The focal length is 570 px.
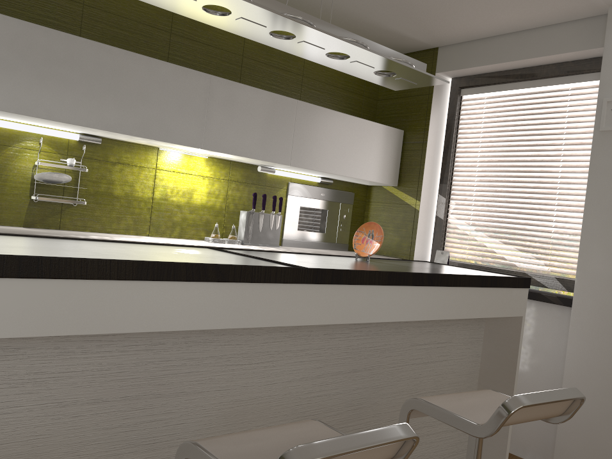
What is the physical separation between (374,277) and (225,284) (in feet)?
2.12

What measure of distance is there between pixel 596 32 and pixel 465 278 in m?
1.88

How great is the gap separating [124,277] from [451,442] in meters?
2.08

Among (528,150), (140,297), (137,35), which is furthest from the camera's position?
(528,150)

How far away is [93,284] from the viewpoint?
1.45 metres

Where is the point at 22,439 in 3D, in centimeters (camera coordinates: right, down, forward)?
(-78, 58, 157)

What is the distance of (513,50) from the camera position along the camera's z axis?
3719mm

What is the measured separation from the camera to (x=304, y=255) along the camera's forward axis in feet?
8.73

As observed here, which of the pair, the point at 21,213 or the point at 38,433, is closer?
the point at 38,433

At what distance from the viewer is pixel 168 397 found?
72.6 inches

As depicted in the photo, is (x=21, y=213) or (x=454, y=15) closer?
(x=21, y=213)

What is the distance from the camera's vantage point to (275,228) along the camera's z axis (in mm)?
3885

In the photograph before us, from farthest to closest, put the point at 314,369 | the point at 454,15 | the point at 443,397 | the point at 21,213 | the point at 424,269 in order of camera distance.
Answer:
the point at 454,15 → the point at 21,213 → the point at 424,269 → the point at 314,369 → the point at 443,397

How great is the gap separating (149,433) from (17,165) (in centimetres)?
182

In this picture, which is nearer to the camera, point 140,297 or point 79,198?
point 140,297

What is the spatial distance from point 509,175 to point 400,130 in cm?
89

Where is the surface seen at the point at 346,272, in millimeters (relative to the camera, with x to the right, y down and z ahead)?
(144, 152, 2016)

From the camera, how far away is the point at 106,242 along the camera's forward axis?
2.05 metres

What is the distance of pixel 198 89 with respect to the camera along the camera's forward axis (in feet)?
10.6

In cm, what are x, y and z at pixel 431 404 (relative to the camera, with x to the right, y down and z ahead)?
(41, 57, 185)

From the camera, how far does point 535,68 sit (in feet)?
12.3

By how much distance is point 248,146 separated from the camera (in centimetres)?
347

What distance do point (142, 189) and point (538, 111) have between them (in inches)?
439
